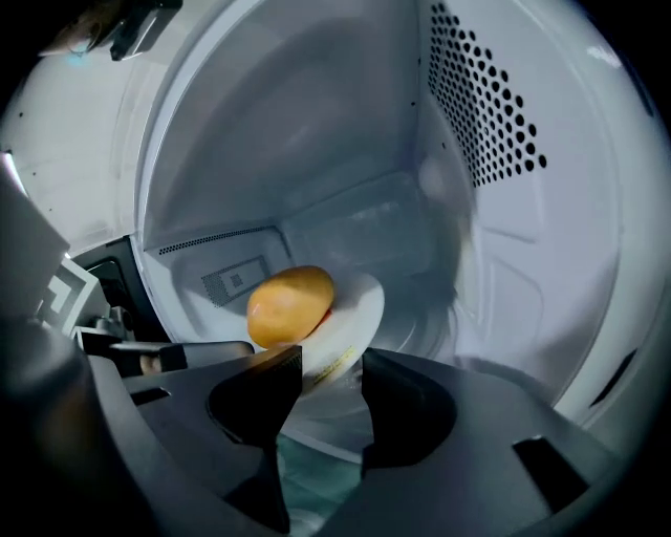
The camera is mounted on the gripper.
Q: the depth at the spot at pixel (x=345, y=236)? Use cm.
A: Seen from the camera, the spot at pixel (x=345, y=236) lies at a depth of 29.6 cm.
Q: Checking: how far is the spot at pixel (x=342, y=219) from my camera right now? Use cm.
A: The depth of the spot at pixel (x=342, y=219) is 28.5 cm.
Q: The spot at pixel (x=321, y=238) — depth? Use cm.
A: Looking through the camera, the spot at pixel (x=321, y=238) is about 31.8 cm away.
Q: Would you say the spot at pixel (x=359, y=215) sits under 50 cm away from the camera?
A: Yep
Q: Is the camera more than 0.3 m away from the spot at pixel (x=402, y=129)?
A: Nope
